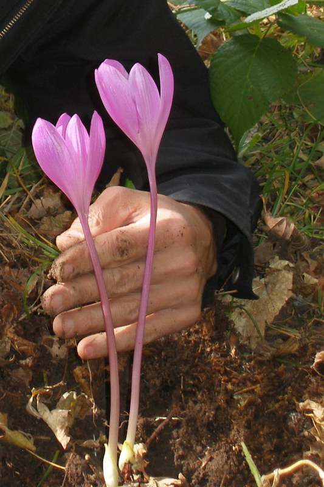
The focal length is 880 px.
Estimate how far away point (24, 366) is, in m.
0.54
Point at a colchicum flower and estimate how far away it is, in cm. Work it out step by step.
Location: (146, 136)
Opposite edges: (131, 462), (137, 63)
Size in the image = sqrt((137 - 131)**2 + (462 - 63)**2) = 399 px
True size ~ 18.9 cm
Distance = focal length * true size / size in the image = 880 * 18.9 / 399 = 41.7 cm
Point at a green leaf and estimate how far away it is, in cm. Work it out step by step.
Location: (248, 79)
Opposite edges: (227, 124), (270, 39)
Size in the image = sqrt((270 - 227)**2 + (124 - 39)**2) = 95 px
True size ~ 7.2 cm
Distance = focal length * true size / size in the image = 880 * 7.2 / 95 = 66.7 cm
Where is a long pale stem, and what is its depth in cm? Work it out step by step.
Location: (143, 315)
Opposite edges: (130, 444), (148, 164)
Size in the image = sqrt((148 - 130)**2 + (444 - 164)**2) = 281 px
True size ~ 14.6 cm
Distance = focal length * true size / size in the image = 880 * 14.6 / 281 = 45.7 cm
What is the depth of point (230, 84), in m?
0.66
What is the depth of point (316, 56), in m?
0.79
